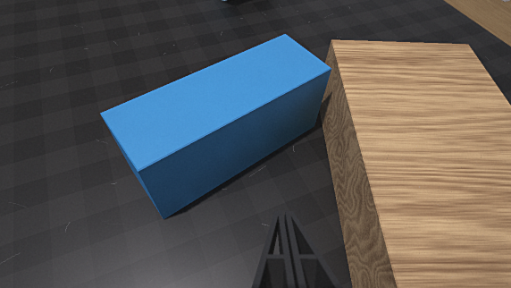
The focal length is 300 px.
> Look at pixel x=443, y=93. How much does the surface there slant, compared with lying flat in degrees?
0
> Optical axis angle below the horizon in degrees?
52
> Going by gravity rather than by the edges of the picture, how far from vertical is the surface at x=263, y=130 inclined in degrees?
0
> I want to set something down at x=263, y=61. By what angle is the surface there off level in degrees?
0
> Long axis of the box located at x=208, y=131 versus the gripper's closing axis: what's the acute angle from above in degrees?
38
